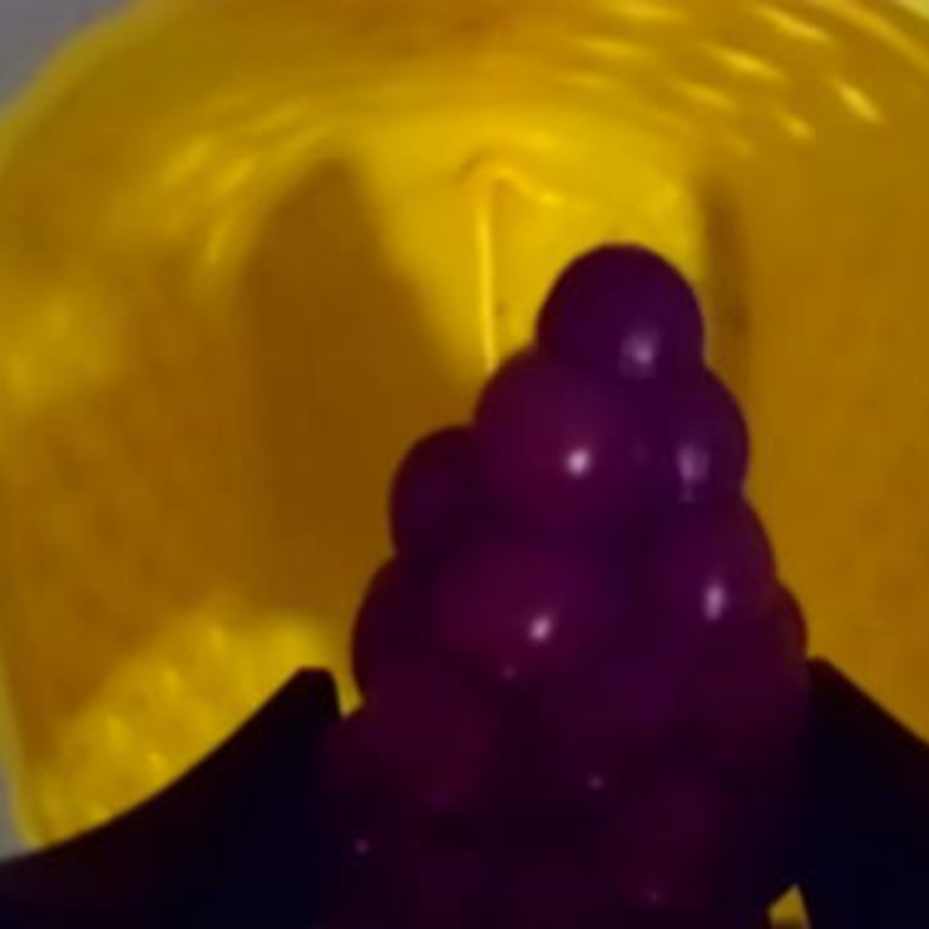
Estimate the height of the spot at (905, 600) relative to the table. roughly 7.3 centimeters
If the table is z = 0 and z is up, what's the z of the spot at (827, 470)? roughly 4.0 centimeters
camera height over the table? roughly 25.2 centimeters
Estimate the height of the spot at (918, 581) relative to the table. roughly 7.7 centimeters
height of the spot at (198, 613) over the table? roughly 4.0 centimeters
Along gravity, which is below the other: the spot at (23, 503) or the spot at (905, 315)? the spot at (905, 315)
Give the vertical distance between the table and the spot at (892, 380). roughly 6.4 centimeters
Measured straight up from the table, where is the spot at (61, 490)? roughly 8.6 centimeters
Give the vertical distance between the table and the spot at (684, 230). roughly 0.0 centimeters
